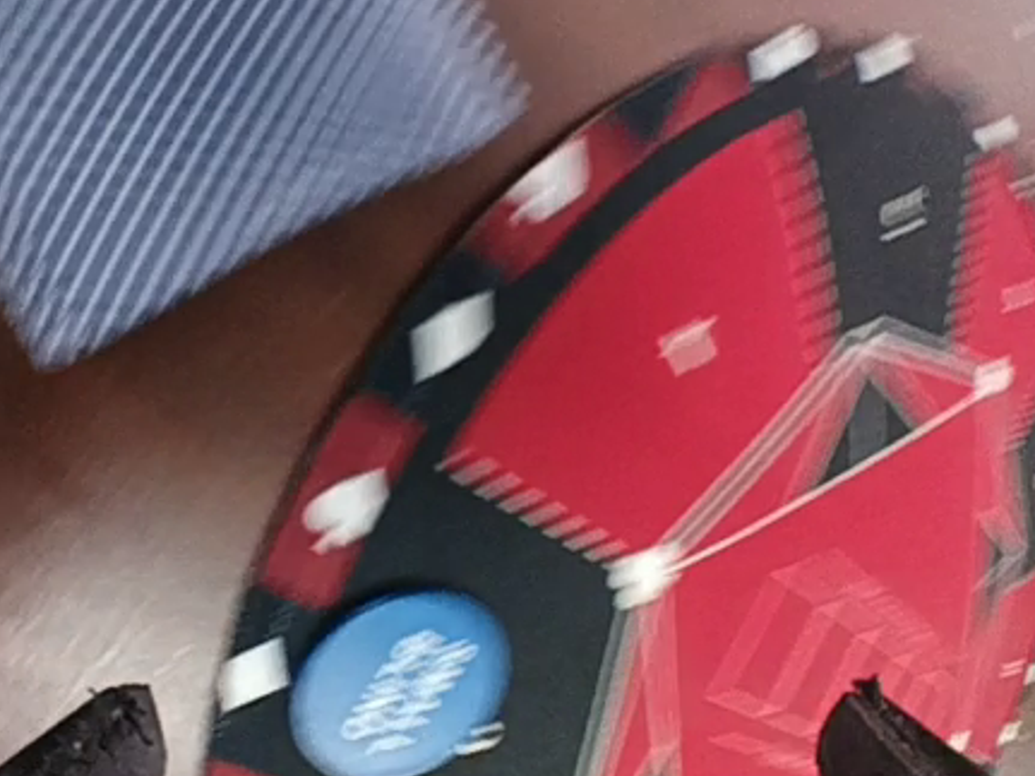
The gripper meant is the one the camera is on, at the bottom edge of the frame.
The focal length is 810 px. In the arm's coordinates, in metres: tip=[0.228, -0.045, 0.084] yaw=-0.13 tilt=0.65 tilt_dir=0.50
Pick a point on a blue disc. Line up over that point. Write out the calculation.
Blue disc: at (399, 685)
Spot straight below the gripper: (302, 563)
Offset right in the image ≈ 0.021 m
Offset up in the image ≈ -0.034 m
Image right, in the arm's axes = (cos(yaw), sin(yaw)) = (cos(-0.13), sin(-0.13)) = (0.992, -0.130)
Image up, in the arm's axes = (-sin(yaw), cos(yaw)) = (0.130, 0.992)
Move = offset right * image right + offset up * image up = 0.021 * (0.992, -0.130) + (-0.034) * (0.130, 0.992) = (0.016, -0.036) m
Target = tip + move = (0.228, -0.045) + (0.016, -0.036) = (0.244, -0.081) m
Length of the move = sqrt(0.016^2 + (-0.036)^2) = 0.039 m
Lined up before the move (within 0.02 m)? 0.039 >= 0.02, so no
